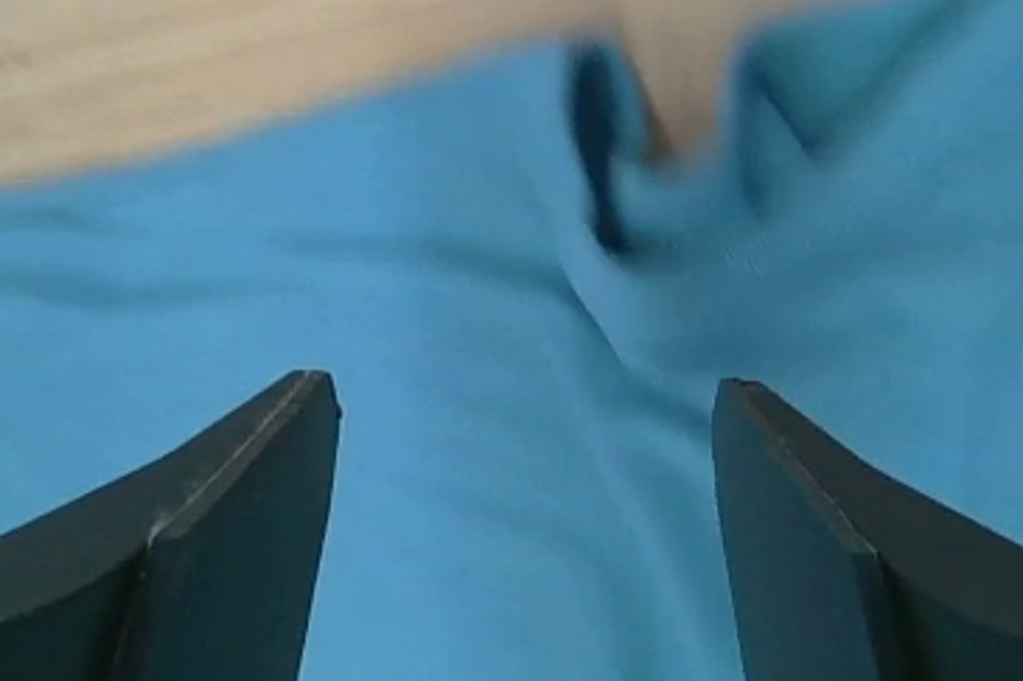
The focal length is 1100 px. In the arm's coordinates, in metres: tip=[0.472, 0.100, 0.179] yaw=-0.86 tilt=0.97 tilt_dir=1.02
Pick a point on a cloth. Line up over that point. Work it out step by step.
Cloth: pixel (934, 191)
Where the gripper would land: (768, 355)
Error right in the picture ≈ 0.044 m
Error up in the picture ≈ 0.042 m
Picture right, in the arm's axes = (cos(yaw), sin(yaw)) = (cos(-0.86), sin(-0.86)) = (0.652, -0.758)
Picture up, in the arm's axes = (-sin(yaw), cos(yaw)) = (0.758, 0.652)
Move = error right × picture right + error up × picture up = 0.044 × (0.652, -0.758) + 0.042 × (0.758, 0.652) = (0.061, -0.006) m
Target = tip + move = (0.472, 0.100) + (0.061, -0.006) = (0.533, 0.094) m
Distance to move = √(0.061² + (-0.006)²) = 0.061 m
Lined up before moving (within 0.02 m)? 0.061 ≥ 0.02, so no
